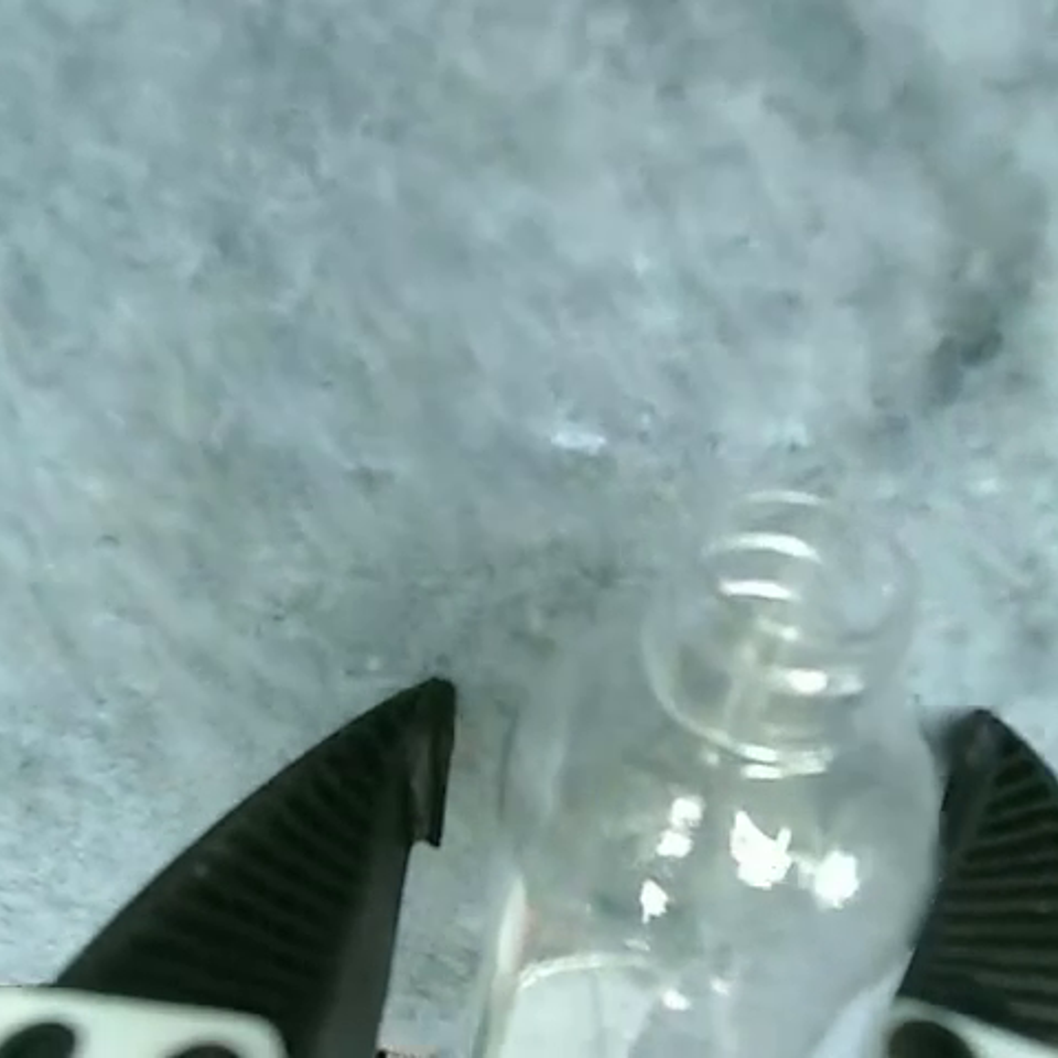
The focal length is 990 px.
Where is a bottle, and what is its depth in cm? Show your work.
Location: (704, 814)
Endpoints: (503, 770), (935, 784)
Span in pixels = √((935 − 503)² + (784 − 770)²) = 432 px
Actual span ≈ 5.0 cm
Depth = focal length × actual span / span in pixels = 990 × 5.0 / 432 = 11.5 cm
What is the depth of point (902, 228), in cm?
7.9
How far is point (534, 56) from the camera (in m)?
0.074
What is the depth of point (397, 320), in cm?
9.0
